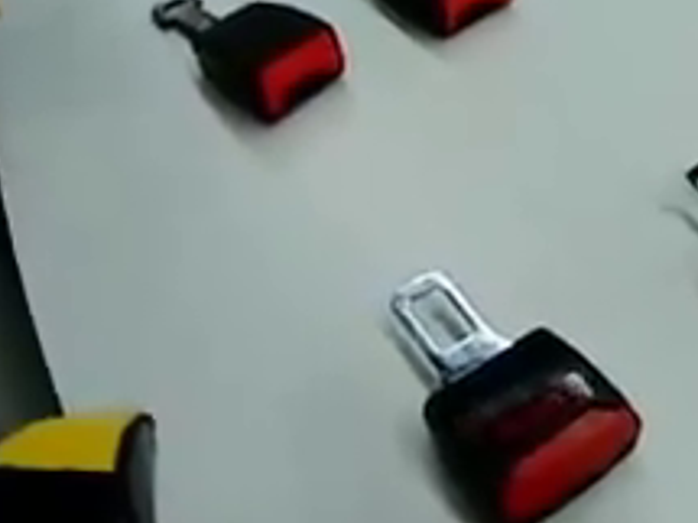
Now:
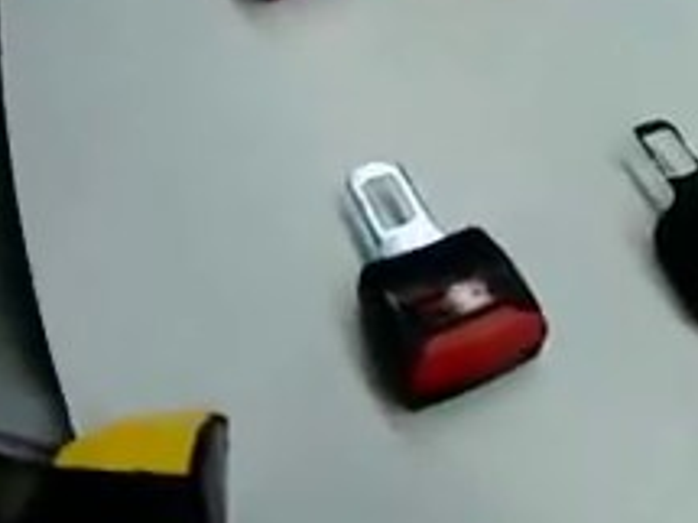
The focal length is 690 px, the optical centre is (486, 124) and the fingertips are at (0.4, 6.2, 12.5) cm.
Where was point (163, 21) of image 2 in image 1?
[167, 169]
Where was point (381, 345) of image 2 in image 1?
[465, 476]
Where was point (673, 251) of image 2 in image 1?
out of view
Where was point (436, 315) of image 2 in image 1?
[518, 433]
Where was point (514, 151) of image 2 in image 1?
[558, 225]
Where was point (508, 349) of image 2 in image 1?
[602, 452]
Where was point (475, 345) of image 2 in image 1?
[567, 457]
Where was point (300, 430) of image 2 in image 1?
out of view
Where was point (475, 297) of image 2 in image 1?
[557, 406]
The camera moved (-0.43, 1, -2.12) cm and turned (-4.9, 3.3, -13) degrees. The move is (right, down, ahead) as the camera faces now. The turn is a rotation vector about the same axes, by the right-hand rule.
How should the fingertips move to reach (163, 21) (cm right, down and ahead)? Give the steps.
In image 1: (167, 169)
Lens distortion: too large to triangulate
Depth by eye ≈ 29.9 cm
Right of the camera ≈ -15.3 cm
Down from the camera ≈ -4.9 cm
From the fingertips = (right, down, depth) − fingertips = (-15.3, -4.9, 29.9) − (0.4, 6.2, 12.5) = (-15.7, -11.1, 17.4) cm
Between the fingers? no
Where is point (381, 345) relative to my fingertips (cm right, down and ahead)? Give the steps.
In image 1: (465, 476)
Lens distortion: too large to triangulate
Depth by eye ≈ 20.5 cm
Right of the camera ≈ -3.3 cm
Down from the camera ≈ 6.9 cm
From the fingertips = (right, down, depth) − fingertips = (-3.3, 6.9, 20.5) − (0.4, 6.2, 12.5) = (-3.7, 0.7, 8.0) cm
Between the fingers? no
